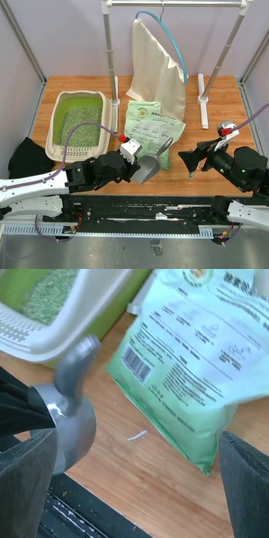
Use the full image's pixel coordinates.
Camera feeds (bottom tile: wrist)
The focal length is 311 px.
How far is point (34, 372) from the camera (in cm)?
60.5
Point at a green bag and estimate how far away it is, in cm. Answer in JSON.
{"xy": [215, 361], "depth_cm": 39.0}
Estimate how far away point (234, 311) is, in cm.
38.0
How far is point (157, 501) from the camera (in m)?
0.437
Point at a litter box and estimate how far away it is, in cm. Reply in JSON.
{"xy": [17, 337], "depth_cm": 52.7}
